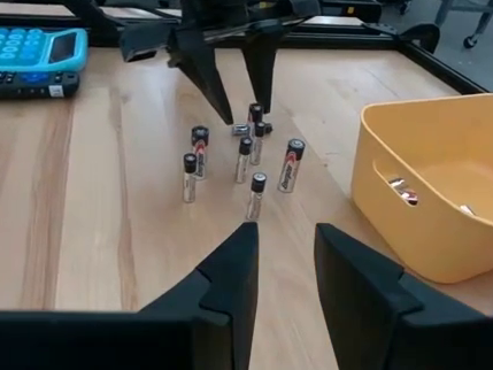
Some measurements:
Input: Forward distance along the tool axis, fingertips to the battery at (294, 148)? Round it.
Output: 19cm more.
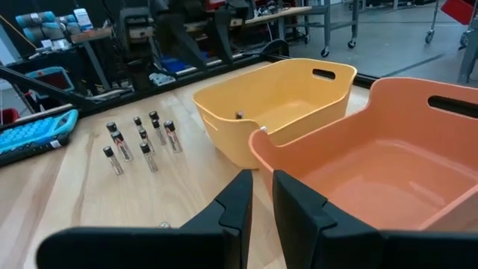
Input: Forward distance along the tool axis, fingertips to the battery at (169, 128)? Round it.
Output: 23cm more.
